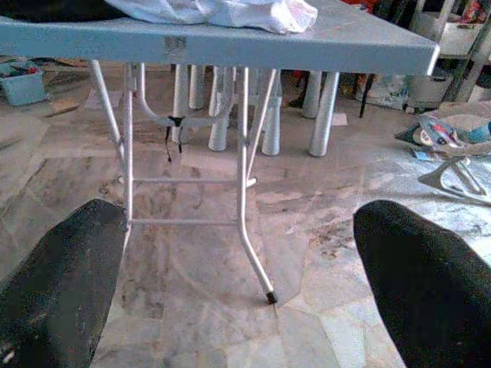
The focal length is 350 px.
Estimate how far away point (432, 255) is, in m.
0.070
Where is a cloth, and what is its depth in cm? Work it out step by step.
Position in the image: (270, 8)
Edge pixels: (119, 9), (316, 9)
Apparent span = 316 - 119 = 197 px
Physical span ≈ 28.2 cm
Depth = focal length · physical span / apparent span = 350 · 28.2 / 197 = 50.1 cm
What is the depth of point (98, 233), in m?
0.079
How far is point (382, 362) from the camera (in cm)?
86.3
